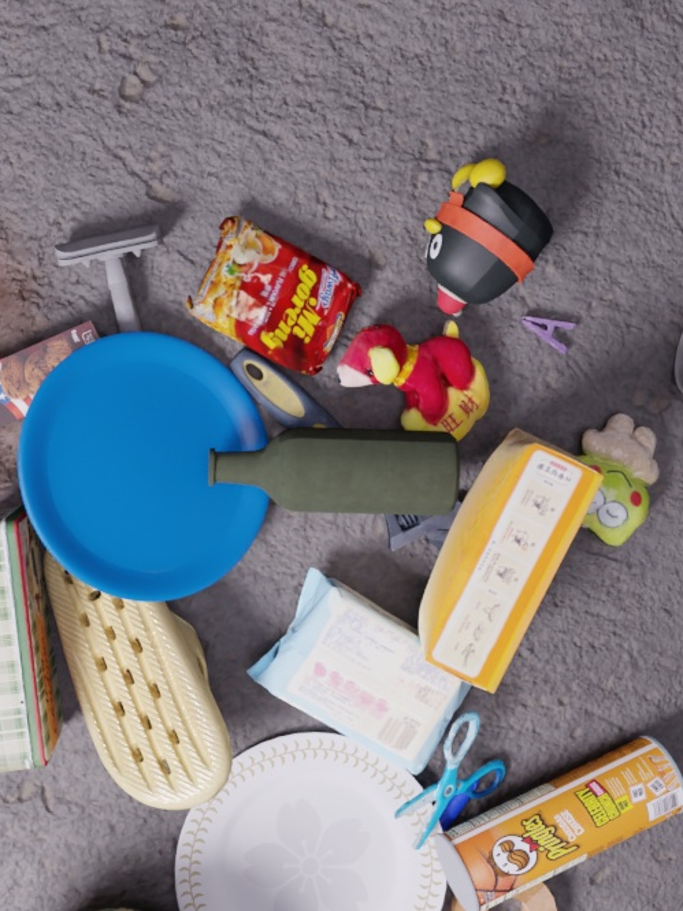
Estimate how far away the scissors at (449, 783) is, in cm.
111.4
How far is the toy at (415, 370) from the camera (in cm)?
108.5
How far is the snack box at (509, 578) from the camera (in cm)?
104.3
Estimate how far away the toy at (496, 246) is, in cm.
106.4
